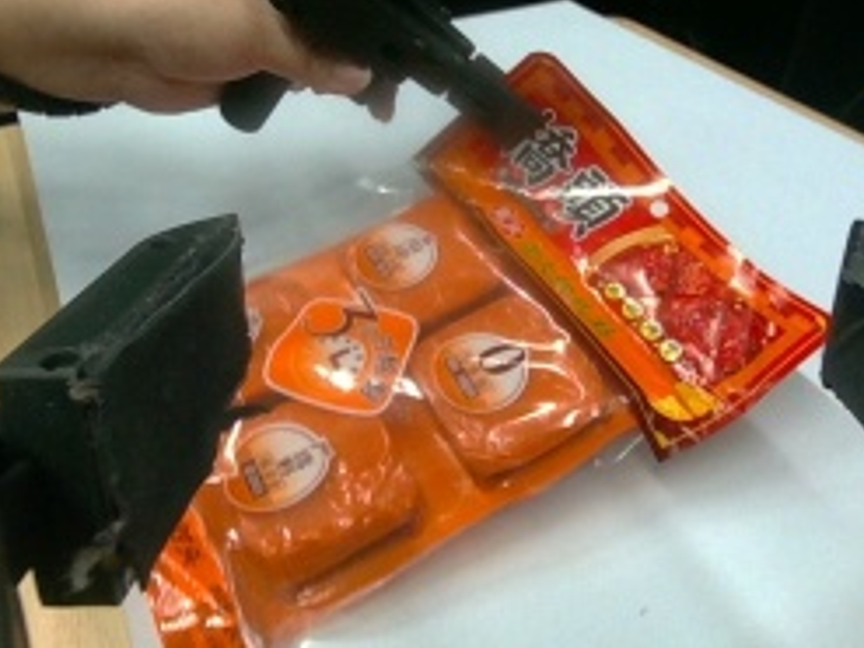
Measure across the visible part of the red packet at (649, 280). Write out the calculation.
Real size ~ 14.7 cm
Edges: (526, 142), (756, 401)
Size in the image = sqrt((756 - 526)**2 + (401 - 142)**2) = 346 px
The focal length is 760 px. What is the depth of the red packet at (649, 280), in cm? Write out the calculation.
Depth = focal length * real size / size in the image = 760 * 14.7 / 346 = 32.3 cm
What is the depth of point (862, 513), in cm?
27.9
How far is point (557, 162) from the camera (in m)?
0.345
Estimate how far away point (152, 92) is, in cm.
35.0
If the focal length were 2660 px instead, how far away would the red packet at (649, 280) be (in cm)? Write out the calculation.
Depth = focal length * real size / size in the image = 2660 * 14.7 / 346 = 113.0 cm
